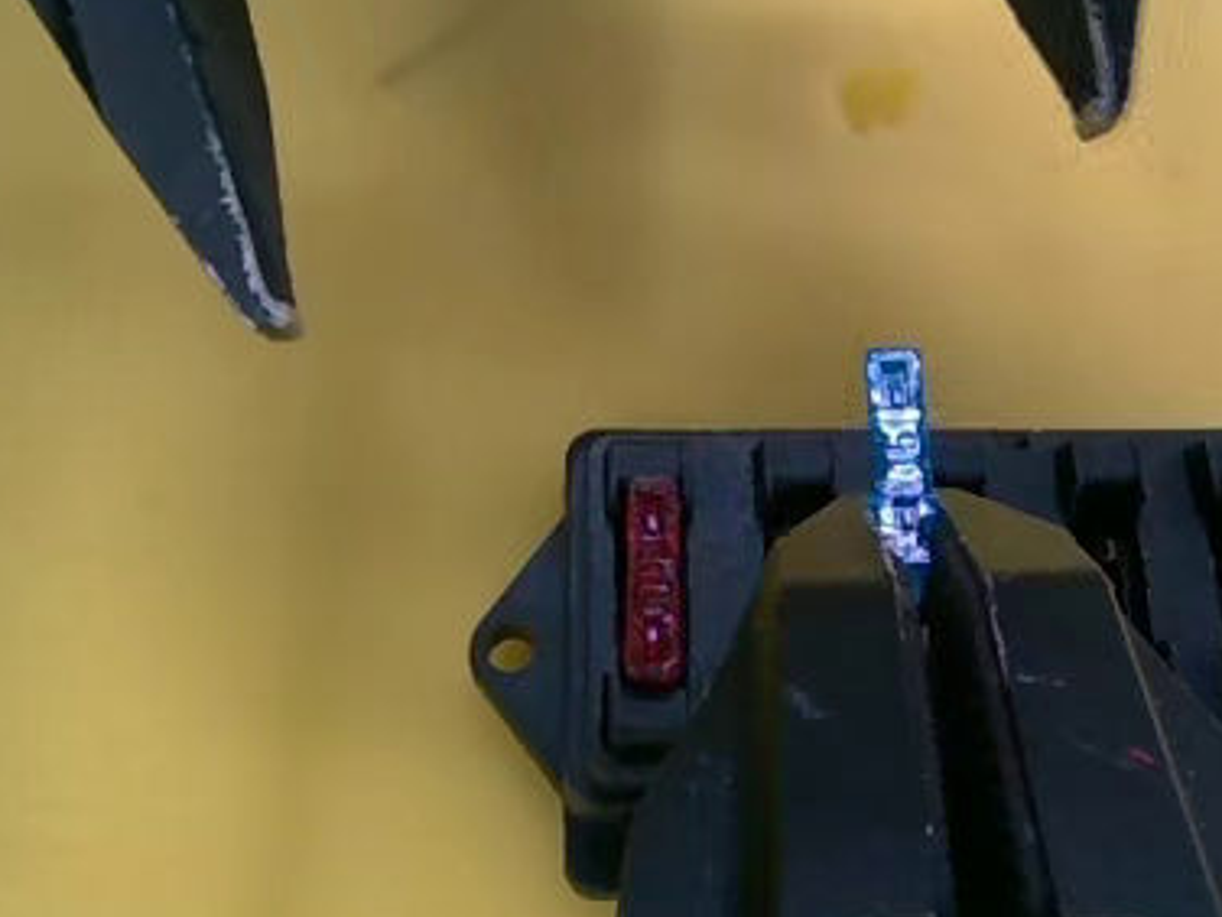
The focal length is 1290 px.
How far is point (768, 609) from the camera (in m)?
0.076
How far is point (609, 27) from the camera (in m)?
0.177
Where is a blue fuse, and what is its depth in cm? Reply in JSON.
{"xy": [901, 505], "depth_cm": 9.8}
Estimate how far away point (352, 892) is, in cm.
13.1
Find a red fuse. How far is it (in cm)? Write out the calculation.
Position in the image: (654, 603)
Edges: (653, 479), (653, 691)
Apparent span = 691 − 479 = 212 px
Physical span ≈ 2.0 cm
Distance from the camera = focal length × physical span ÷ apparent span = 1290 × 2.0 ÷ 212 = 12.2 cm
